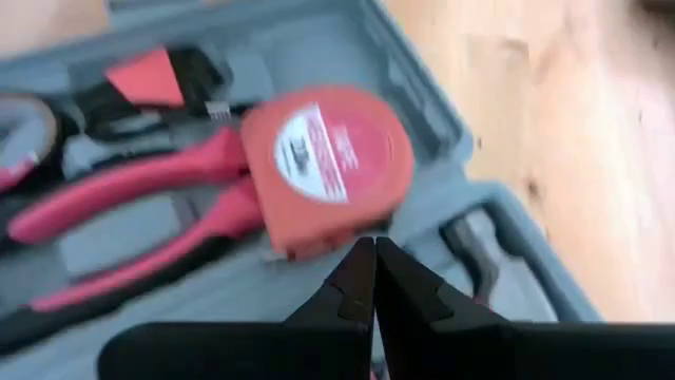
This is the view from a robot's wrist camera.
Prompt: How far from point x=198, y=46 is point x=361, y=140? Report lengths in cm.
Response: 10.4 cm.

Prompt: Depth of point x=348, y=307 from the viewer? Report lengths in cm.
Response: 6.2 cm.

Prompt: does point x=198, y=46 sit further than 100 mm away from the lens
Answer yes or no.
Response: Yes.

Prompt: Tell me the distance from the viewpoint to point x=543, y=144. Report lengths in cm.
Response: 18.7 cm.

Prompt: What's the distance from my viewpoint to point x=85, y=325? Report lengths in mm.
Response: 112 mm.

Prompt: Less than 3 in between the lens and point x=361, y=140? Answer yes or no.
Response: No.

